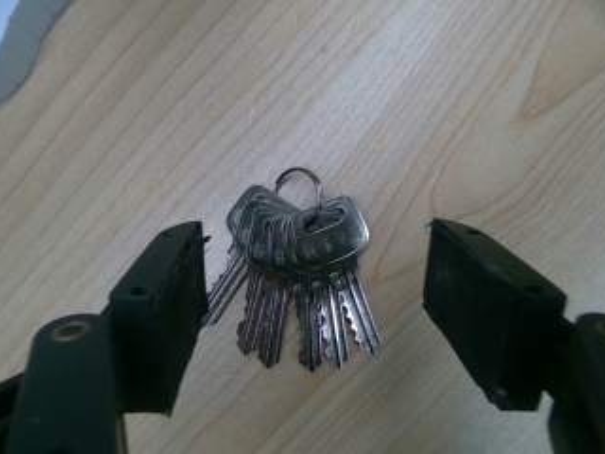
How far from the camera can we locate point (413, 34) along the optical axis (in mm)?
139

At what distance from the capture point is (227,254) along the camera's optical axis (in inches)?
5.53

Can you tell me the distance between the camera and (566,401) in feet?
0.22

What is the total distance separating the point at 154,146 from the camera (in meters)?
0.14

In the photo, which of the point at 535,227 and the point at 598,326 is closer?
the point at 598,326

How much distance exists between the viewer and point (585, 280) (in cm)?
13.3

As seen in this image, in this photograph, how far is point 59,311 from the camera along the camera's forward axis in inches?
5.65

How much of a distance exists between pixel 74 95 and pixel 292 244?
98 millimetres

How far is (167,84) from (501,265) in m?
0.12

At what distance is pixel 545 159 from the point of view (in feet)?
0.44

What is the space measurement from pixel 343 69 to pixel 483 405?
119 millimetres

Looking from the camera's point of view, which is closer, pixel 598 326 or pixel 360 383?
pixel 598 326

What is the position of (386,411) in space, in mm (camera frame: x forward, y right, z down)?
(135, 27, 60)

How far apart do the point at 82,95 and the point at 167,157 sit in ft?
0.14

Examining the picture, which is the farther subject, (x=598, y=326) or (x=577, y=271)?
(x=577, y=271)

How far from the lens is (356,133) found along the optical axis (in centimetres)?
13.9

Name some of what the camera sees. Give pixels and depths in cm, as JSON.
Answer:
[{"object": "wooden table", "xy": [486, 114], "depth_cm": 13.7}]

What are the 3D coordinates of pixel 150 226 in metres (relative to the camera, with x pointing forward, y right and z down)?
(0.142, -0.054, 0.000)
